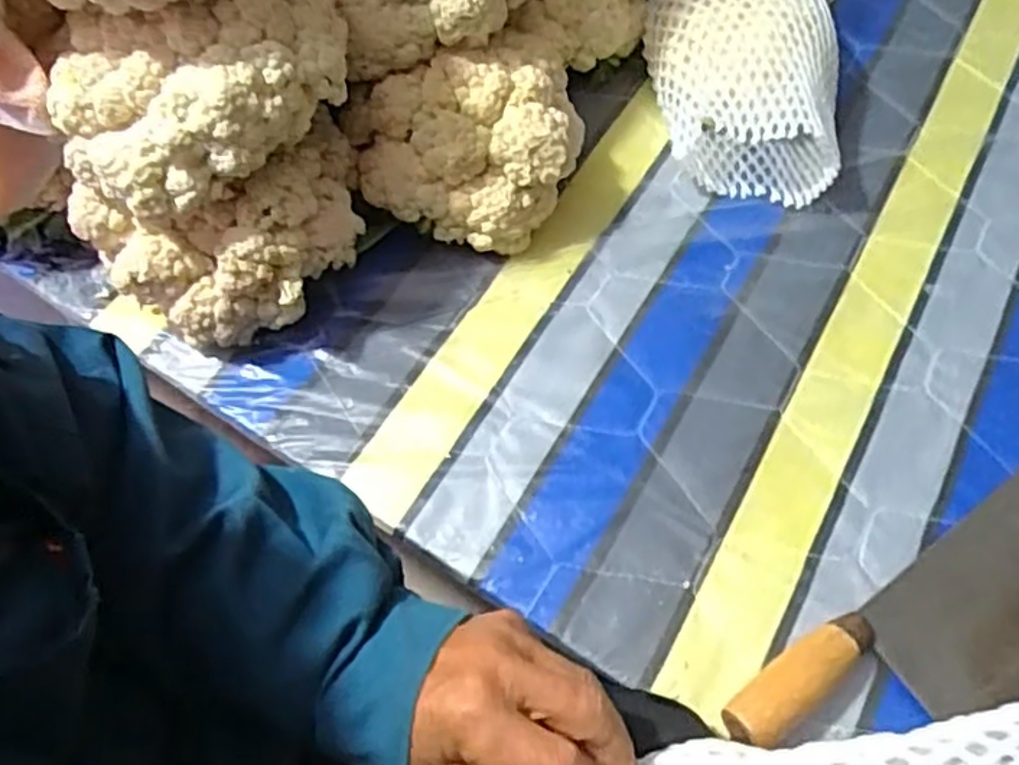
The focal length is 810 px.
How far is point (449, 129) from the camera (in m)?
0.553
